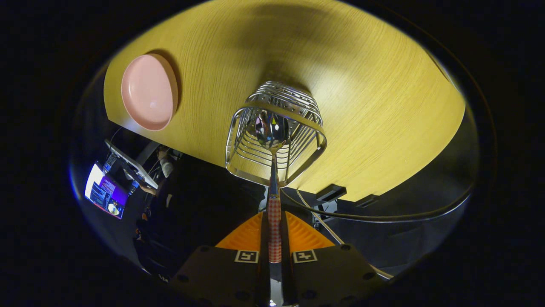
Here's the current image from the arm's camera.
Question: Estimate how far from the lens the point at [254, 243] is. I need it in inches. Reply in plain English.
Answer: The point at [254, 243] lies at roughly 3.2 in from the camera.

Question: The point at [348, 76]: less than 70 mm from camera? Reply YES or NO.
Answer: NO

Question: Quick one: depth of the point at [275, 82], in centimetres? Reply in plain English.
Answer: Relative to the camera, the point at [275, 82] sits at a depth of 14.9 cm.

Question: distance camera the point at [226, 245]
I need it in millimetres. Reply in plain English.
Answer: From the lens, the point at [226, 245] is about 76 mm away.

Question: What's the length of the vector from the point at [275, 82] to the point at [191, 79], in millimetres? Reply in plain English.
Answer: Measured in 3D, the distance from the point at [275, 82] to the point at [191, 79] is 137 mm.

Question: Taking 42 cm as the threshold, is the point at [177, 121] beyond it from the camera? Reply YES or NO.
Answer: NO

